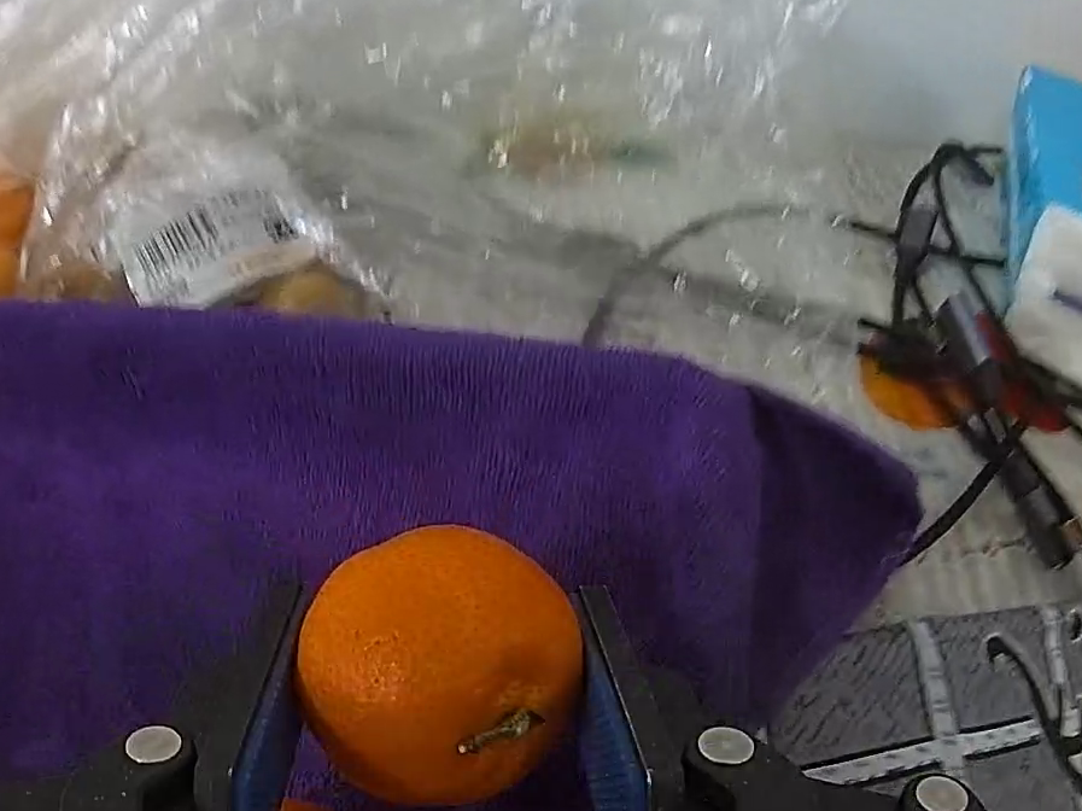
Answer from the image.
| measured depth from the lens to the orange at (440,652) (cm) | 8.8 |
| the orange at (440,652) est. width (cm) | 3.8 |
